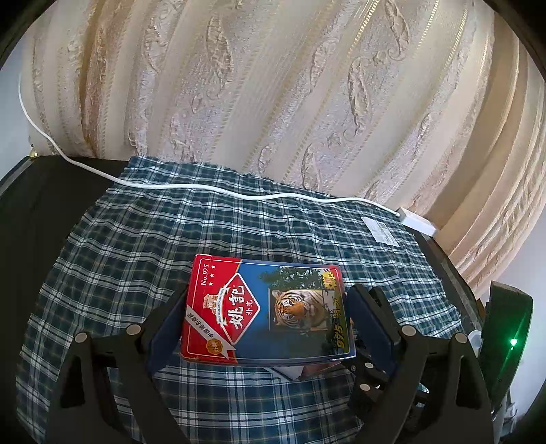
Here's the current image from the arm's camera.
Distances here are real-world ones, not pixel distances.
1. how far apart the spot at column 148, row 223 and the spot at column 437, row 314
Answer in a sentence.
My estimate is 483mm.
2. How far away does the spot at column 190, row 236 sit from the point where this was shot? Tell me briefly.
Looks like 244mm.
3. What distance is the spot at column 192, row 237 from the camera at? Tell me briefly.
Depth: 244mm.
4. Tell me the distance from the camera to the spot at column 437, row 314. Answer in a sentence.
It's 260mm away.
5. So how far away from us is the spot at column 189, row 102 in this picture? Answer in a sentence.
That's 280mm.
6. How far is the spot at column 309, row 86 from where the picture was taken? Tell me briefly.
About 256mm from the camera.
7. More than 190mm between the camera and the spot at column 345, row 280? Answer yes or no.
Yes.
